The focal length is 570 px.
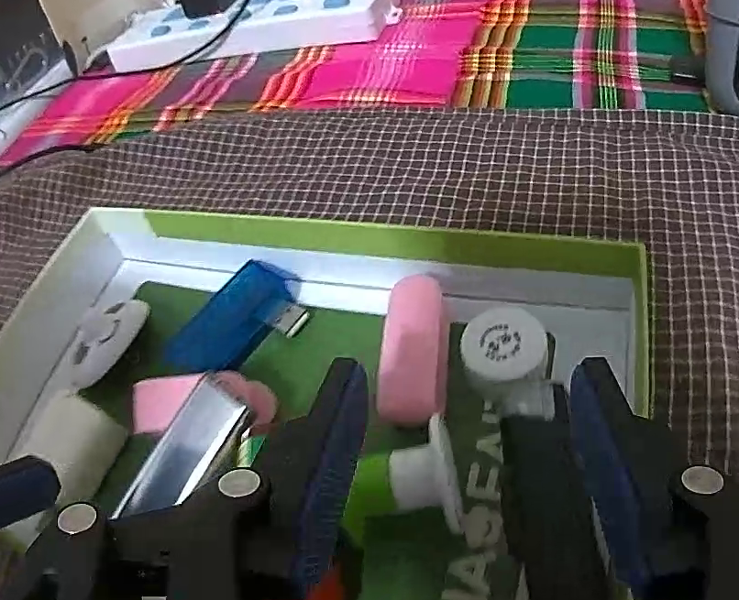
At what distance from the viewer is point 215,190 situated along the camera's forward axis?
0.284 metres

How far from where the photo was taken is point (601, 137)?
0.241 meters

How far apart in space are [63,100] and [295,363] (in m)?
0.406

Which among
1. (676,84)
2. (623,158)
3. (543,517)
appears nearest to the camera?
(543,517)

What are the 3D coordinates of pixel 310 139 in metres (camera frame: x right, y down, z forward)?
(-0.032, -0.083, 0.286)

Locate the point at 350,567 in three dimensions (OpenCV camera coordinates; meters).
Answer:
(-0.008, 0.074, 0.144)

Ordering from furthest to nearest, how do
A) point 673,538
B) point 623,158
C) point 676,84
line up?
point 676,84, point 623,158, point 673,538

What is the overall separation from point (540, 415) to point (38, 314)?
0.209m

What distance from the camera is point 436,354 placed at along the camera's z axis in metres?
0.167

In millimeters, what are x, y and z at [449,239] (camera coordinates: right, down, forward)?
(26, -20, 182)

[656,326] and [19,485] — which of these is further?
[656,326]

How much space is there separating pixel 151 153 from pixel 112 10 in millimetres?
332

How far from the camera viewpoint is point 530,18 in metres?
0.336

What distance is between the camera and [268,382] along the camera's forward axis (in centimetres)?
20.2

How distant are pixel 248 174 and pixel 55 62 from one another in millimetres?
428

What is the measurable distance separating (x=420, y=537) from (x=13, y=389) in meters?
0.179

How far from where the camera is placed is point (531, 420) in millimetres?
141

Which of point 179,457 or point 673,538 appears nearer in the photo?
point 673,538

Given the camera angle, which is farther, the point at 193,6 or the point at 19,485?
the point at 193,6

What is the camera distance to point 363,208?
0.250 m

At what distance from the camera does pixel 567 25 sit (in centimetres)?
32.3

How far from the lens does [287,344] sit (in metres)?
0.210

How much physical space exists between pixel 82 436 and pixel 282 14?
0.314m
